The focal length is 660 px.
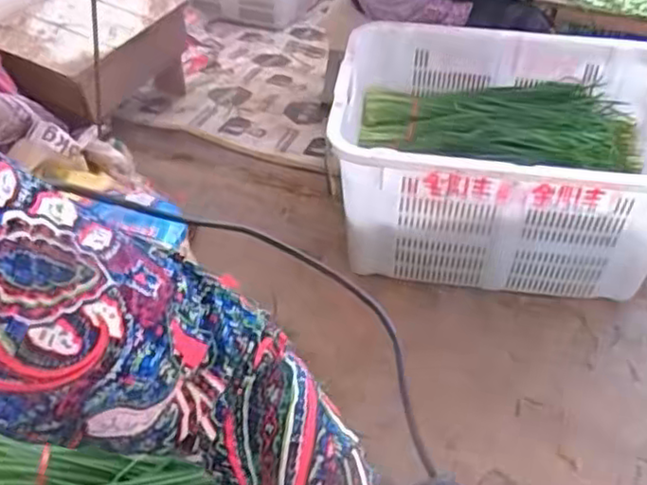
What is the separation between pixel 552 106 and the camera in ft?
4.36

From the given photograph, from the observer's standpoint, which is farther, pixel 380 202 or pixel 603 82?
pixel 603 82

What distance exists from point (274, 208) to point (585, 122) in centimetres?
71.0

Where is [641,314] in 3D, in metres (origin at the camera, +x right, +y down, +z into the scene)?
(0.628, 0.143, 1.268)

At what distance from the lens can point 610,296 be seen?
1.27 meters

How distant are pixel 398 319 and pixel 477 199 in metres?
0.28

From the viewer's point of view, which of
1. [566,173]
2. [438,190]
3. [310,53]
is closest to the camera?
[566,173]

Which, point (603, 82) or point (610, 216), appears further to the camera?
point (603, 82)

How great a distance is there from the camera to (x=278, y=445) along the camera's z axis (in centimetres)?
33.1

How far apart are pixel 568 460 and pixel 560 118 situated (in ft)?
2.18

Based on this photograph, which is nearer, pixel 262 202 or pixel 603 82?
pixel 603 82

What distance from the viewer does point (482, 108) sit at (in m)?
1.36

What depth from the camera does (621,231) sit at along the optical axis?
1.12 meters

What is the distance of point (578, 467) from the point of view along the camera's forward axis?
3.359 ft

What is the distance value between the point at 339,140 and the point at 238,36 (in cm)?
116.2

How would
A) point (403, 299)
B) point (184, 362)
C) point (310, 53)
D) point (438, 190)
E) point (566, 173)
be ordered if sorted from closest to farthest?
point (184, 362), point (566, 173), point (438, 190), point (403, 299), point (310, 53)

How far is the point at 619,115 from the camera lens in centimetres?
131.6

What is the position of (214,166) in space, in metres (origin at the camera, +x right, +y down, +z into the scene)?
(-0.263, -0.185, 1.631)

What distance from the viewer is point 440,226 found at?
1.20 metres

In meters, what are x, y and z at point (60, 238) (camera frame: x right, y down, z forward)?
(-0.093, -0.002, 0.243)

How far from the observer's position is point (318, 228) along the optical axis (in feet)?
4.93

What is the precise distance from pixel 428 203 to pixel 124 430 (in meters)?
0.93

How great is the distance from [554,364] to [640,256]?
0.25m
